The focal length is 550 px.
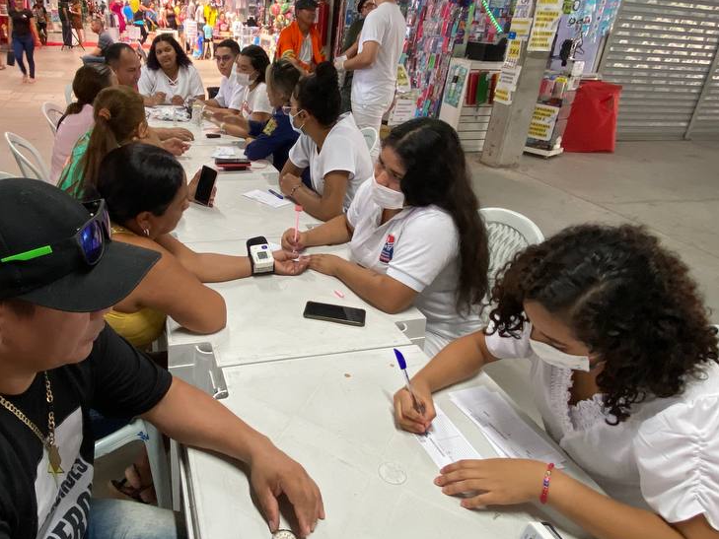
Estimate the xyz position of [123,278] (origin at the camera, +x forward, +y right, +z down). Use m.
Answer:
(0.79, -0.36, 0.01)

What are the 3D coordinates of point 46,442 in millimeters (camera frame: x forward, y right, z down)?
(870, -539, 299)

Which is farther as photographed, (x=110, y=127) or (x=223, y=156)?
(x=223, y=156)

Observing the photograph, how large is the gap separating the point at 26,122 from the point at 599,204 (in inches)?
267

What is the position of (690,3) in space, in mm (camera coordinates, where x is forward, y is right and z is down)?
(8085, 4285, -3553)

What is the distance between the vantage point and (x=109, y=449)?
151cm

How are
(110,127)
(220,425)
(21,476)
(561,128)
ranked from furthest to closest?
(561,128)
(110,127)
(220,425)
(21,476)

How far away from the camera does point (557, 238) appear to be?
1255mm

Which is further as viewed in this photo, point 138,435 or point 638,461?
point 138,435

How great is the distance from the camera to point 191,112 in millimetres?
4581

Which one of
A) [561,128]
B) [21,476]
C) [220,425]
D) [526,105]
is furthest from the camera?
[561,128]

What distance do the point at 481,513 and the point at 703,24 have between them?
931 cm

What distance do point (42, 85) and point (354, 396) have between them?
1068 cm

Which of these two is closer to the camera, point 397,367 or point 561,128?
point 397,367

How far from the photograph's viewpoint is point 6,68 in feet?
36.9

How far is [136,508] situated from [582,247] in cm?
116

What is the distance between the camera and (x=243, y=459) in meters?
1.10

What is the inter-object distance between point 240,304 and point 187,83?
385 centimetres

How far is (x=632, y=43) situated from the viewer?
25.8 ft

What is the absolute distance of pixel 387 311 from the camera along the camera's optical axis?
1.75 m

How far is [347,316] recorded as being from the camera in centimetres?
163

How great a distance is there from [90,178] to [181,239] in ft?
1.41

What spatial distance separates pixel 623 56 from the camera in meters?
7.93
